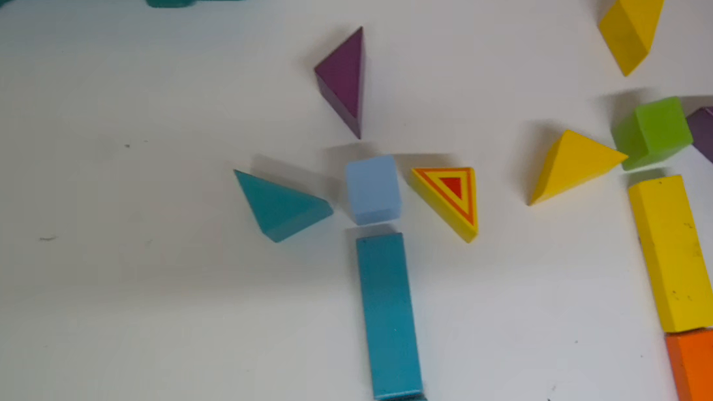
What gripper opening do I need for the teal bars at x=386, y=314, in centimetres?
2.9 centimetres
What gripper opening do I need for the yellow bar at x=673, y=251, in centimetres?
3.4 centimetres
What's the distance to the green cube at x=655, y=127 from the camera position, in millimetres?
267 millimetres
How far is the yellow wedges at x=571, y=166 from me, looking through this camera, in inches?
10.4 inches
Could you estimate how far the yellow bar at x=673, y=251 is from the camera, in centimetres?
27.3 centimetres
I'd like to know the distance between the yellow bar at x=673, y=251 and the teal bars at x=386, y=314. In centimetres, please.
18.2 centimetres
